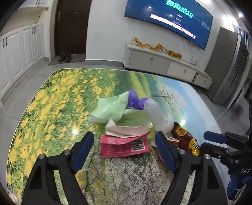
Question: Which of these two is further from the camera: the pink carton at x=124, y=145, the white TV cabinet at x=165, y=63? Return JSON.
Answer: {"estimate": "white TV cabinet"}

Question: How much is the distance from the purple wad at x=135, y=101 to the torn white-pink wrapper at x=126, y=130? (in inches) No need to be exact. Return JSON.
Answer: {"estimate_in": 3}

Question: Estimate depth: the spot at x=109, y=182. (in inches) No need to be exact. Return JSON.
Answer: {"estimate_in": 4}

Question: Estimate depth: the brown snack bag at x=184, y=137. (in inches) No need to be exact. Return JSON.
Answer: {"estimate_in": 5}

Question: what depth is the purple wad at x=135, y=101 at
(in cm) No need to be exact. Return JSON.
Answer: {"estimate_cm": 18}

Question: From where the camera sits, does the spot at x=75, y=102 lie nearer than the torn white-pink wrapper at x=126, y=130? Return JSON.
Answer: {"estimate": false}

